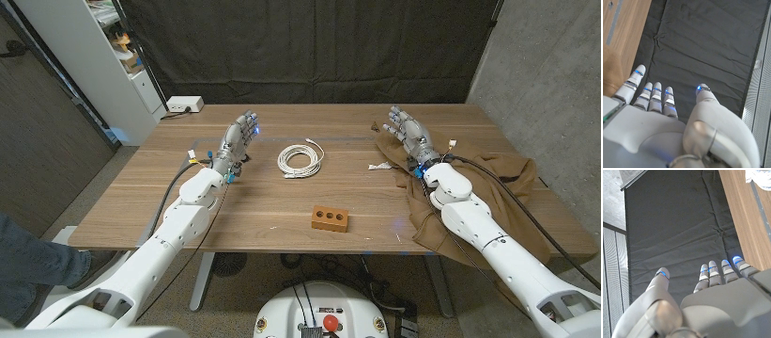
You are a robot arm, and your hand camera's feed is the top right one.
> how far away is the point at (x=671, y=70) from the camera in this shot
660 mm
> how far away is the point at (x=717, y=92) from the camera in this shot
812 mm
> how far away is the point at (x=626, y=62) from the camera in this shot
404 mm
